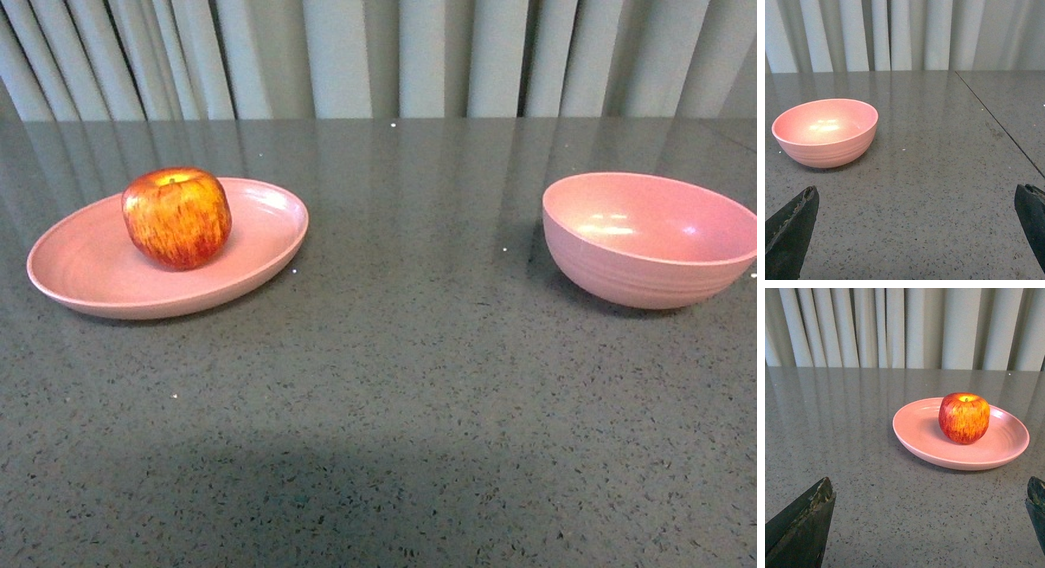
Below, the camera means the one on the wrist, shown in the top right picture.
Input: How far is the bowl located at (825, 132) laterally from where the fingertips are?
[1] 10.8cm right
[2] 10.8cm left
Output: 2
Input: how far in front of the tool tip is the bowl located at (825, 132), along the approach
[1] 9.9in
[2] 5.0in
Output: 1
